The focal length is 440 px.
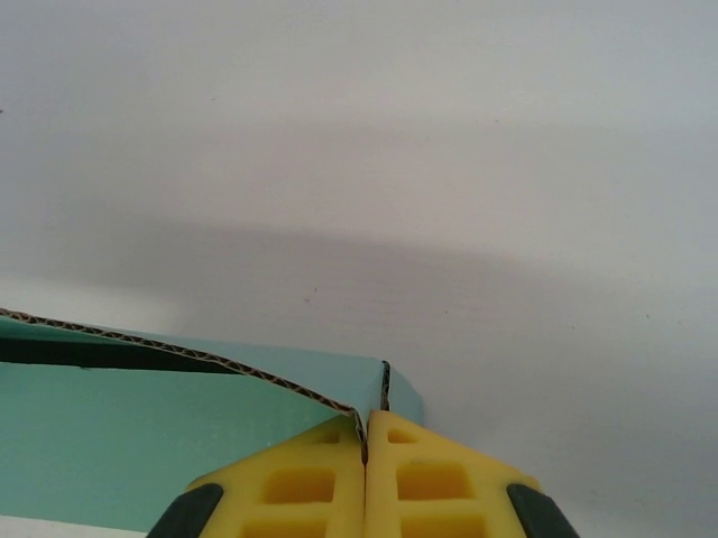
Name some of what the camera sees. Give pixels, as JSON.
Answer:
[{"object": "box", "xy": [145, 437]}]

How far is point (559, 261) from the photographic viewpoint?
0.695 ft

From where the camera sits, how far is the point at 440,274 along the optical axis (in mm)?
221

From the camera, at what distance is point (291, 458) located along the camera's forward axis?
2.83 inches

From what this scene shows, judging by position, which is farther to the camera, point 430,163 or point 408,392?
point 430,163

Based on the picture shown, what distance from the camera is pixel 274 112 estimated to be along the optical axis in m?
0.293

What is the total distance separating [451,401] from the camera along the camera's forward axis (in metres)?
0.195

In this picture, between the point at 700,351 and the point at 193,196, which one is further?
the point at 193,196

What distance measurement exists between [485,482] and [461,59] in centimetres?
27.4

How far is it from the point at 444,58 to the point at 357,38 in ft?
0.220

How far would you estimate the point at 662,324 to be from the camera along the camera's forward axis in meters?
0.191

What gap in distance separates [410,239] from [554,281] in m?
0.074

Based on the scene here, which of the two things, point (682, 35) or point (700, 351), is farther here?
point (682, 35)

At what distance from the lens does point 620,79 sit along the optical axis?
248 mm

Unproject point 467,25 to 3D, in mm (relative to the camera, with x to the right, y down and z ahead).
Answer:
(71, -162, 290)

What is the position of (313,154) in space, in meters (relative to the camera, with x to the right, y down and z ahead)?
(-0.029, -0.071, 0.270)

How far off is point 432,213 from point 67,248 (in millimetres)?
232

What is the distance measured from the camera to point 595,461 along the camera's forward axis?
175 mm
